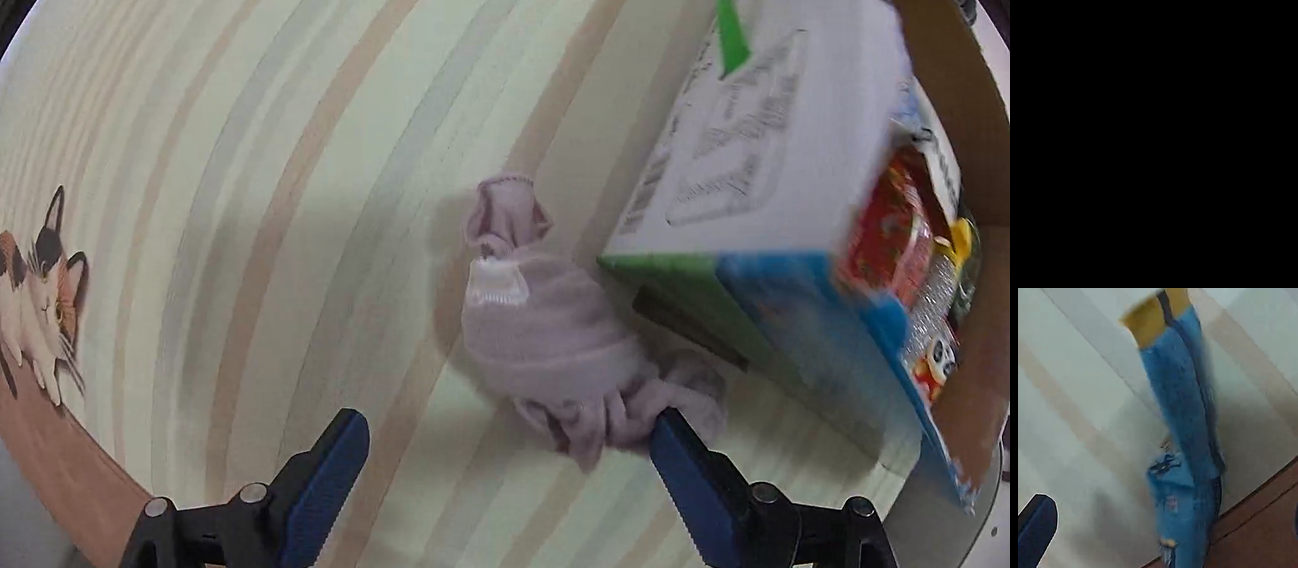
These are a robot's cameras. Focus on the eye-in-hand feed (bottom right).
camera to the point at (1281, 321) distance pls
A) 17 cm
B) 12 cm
B)
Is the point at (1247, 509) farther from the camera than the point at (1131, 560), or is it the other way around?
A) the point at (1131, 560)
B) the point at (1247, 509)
A)
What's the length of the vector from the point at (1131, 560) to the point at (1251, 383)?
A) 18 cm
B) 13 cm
B)
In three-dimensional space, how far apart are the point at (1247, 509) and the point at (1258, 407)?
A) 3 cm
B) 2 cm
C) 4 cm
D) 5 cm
D)
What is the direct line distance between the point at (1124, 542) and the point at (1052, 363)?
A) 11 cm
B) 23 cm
A)
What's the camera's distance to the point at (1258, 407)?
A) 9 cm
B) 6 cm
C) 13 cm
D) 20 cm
C)
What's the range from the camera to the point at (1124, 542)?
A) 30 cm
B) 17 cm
B)
